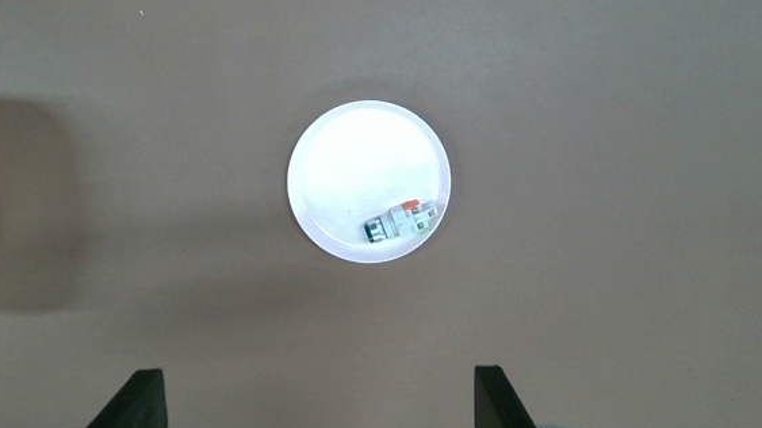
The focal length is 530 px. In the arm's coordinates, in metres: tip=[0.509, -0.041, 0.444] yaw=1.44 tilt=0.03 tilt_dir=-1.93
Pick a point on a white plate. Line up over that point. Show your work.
White plate: pixel (368, 157)
Where the gripper would land: (353, 196)
Error right in the image ≈ 0.017 m
Error up in the image ≈ 0.044 m
Image right, in the arm's axes = (cos(yaw), sin(yaw)) = (cos(1.44), sin(1.44)) = (0.130, 0.991)
Image up, in the arm's axes = (-sin(yaw), cos(yaw)) = (-0.991, 0.130)
Move = error right * image right + error up * image up = 0.017 * (0.130, 0.991) + 0.044 * (-0.991, 0.130) = (-0.041, 0.023) m
Target = tip + move = (0.509, -0.041) + (-0.041, 0.023) = (0.468, -0.018) m
Distance to move = sqrt((-0.041)^2 + 0.023^2) = 0.047 m
Lined up before the move (within 0.02 m)? 0.047 >= 0.02, so no
